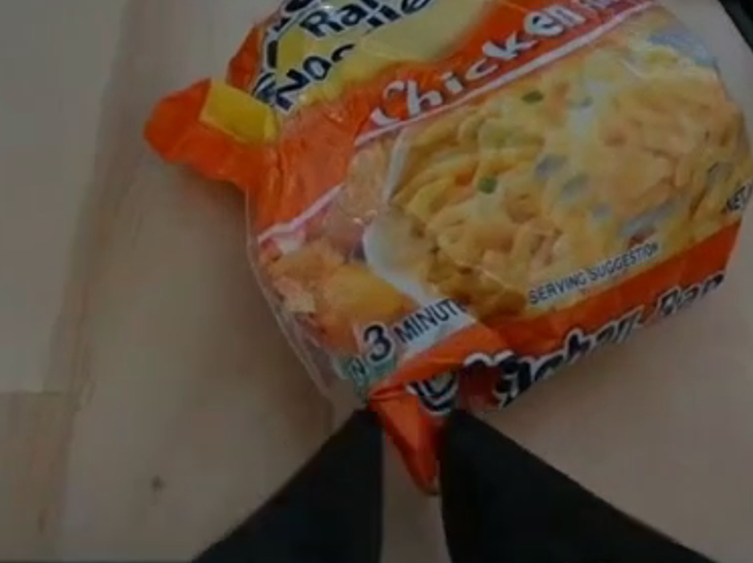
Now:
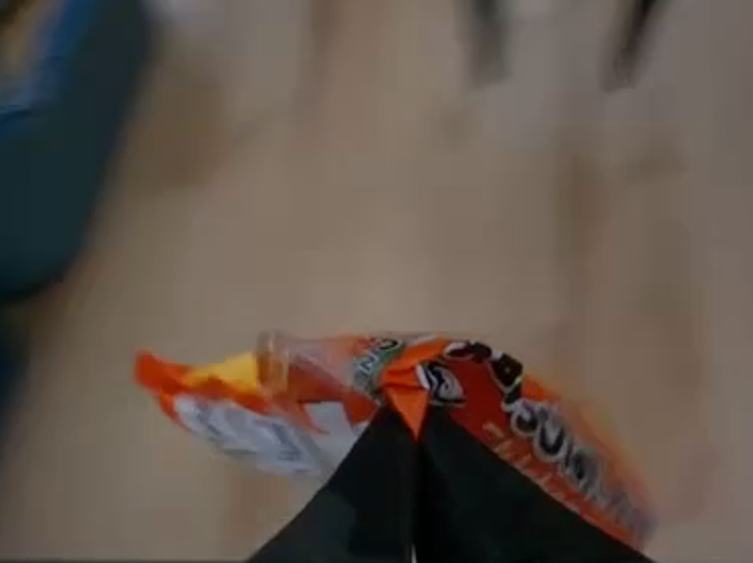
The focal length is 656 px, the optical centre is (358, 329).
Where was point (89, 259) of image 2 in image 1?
out of view
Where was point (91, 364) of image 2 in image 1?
out of view
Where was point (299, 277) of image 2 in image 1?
out of view
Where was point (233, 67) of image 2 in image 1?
out of view
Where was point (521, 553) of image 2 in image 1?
on the gripper
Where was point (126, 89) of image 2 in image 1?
out of view
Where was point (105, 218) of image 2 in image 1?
out of view
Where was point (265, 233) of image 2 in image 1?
out of view
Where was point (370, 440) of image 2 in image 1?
on the gripper
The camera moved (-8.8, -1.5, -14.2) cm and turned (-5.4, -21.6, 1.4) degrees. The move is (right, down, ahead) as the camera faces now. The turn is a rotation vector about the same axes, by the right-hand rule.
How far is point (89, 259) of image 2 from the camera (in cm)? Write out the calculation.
Match in image 1: out of view, so can't triangulate
Depth by eye: about 36.7 cm
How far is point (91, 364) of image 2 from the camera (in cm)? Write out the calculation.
Match in image 1: out of view, so can't triangulate
Depth by eye: about 33.2 cm
